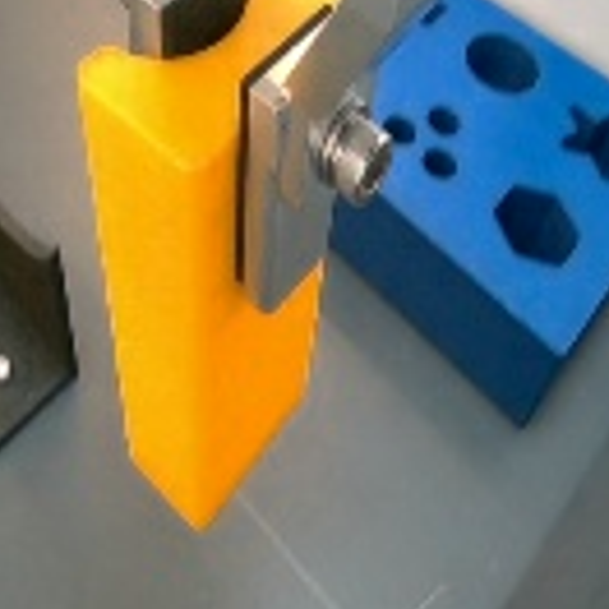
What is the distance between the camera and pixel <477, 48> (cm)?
47 centimetres
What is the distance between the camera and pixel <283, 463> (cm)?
36 centimetres
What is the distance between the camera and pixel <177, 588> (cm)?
32 centimetres
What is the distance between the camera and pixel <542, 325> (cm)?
36 centimetres
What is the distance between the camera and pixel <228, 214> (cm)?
14 centimetres
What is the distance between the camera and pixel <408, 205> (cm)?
38 centimetres
